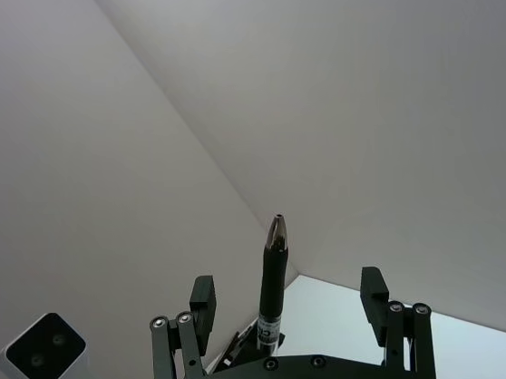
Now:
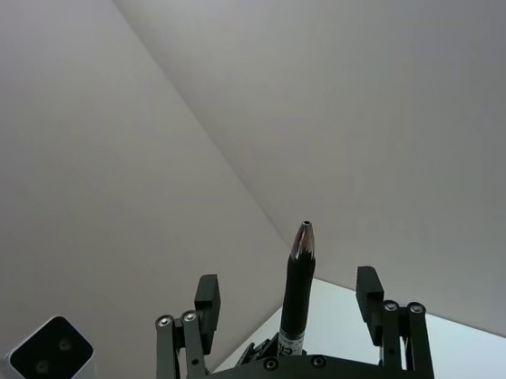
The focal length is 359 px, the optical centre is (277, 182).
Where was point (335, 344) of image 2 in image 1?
[326, 342]
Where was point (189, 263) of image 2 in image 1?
[182, 264]
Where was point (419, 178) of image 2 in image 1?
[401, 176]
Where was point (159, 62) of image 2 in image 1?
[150, 66]
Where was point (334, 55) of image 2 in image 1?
[317, 60]
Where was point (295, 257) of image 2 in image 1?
[269, 248]
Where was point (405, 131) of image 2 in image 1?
[386, 132]
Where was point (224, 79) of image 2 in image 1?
[214, 83]
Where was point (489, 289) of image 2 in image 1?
[470, 283]
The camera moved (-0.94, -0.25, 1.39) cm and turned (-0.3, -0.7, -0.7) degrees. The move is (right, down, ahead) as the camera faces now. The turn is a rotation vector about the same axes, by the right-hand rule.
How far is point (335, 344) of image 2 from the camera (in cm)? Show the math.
In image 1: (326, 342)
Lens distortion: small
Corrected for the turn = (326, 342) rotated by (0.3, 0.7, 0.7) degrees = (328, 341)
Shift in x = 328 - 335 = -7 px, too small to triangulate
Depth by eye ≈ 66.2 cm
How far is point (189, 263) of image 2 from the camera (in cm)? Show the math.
In image 1: (182, 264)
Lens distortion: small
Corrected for the turn = (182, 264) rotated by (0.3, 0.7, 0.7) degrees = (186, 261)
Shift in x = 186 - 189 = -3 px, too small to triangulate
Depth by eye ≈ 79.7 cm
